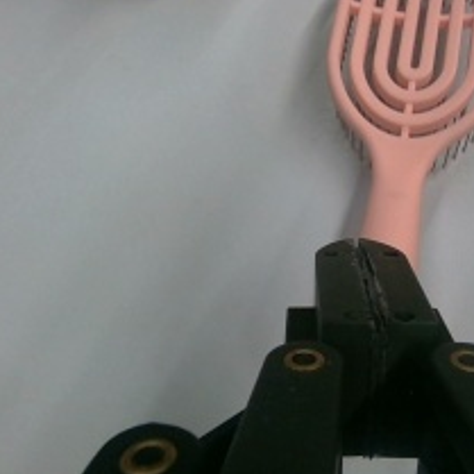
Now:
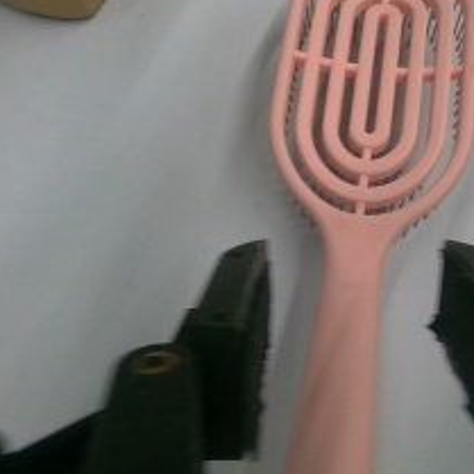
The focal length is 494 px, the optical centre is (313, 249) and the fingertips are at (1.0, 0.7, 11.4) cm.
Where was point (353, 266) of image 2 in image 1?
[397, 179]
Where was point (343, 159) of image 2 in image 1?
[391, 90]
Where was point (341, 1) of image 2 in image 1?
out of view
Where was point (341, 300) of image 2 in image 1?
[386, 206]
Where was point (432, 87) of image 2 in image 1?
[471, 32]
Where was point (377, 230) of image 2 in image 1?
[420, 149]
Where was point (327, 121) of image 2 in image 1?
[378, 58]
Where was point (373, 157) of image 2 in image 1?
[417, 88]
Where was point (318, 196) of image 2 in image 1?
[368, 121]
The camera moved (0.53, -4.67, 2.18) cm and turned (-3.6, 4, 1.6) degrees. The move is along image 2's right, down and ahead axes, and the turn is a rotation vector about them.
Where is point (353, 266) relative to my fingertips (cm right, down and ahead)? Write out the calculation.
Same point in image 1: (397, 179)
Lens distortion: small
With the camera's turn undone = (397, 179) rotated by (3.6, -4, -1.6) degrees = (360, 146)
Shift in y = 146 - 266 = -120 px
Pixels from centre = 146 - 249 = -103 px
Depth = (focal length * move down - pixels from centre * move ahead) / shift = (494 * (-4.67) - (-103) * 2.18) / (-120) = (-2306.98 - (-224.54)) / (-120) = -2082.44 / (-120) = 17.4 cm
Right of the camera = (x - centre x) * depth / focal length = (353 - 313) * 17.4 / 494 = 1.4 cm
Down from the camera = (y - centre y) * depth / focal length = (266 - 249) * 17.4 / 494 = 0.6 cm
Offset = (right, down, depth) - fingertips = (1.4, 0.6, 17.4) - (1.0, 0.7, 11.4) = (0.4, -0.1, 6.0) cm
If I closed now, would that point be between the fingertips? no
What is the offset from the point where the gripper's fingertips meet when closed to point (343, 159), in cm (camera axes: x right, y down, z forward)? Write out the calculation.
Same point in image 1: (391, 90)
Lens distortion: small
With the camera's turn undone = (391, 90) rotated by (3.6, -4, -1.6) degrees = (352, 55)
Shift in y = 55 - 159 = -104 px
Pixels from centre = 55 - 249 = -194 px
Depth = (focal length * move down - pixels from centre * move ahead) / shift = (494 * (-4.67) - (-194) * 2.18) / (-104) = (-2306.98 - (-422.92)) / (-104) = -1884.06 / (-104) = 18.1 cm
Right of the camera = (x - centre x) * depth / focal length = (343 - 313) * 18.1 / 494 = 1.1 cm
Down from the camera = (y - centre y) * depth / focal length = (159 - 249) * 18.1 / 494 = -3.3 cm
Offset = (right, down, depth) - fingertips = (1.1, -3.3, 18.1) - (1.0, 0.7, 11.4) = (0.1, -4.0, 6.7) cm
If I closed now, would that point be between the fingertips? no
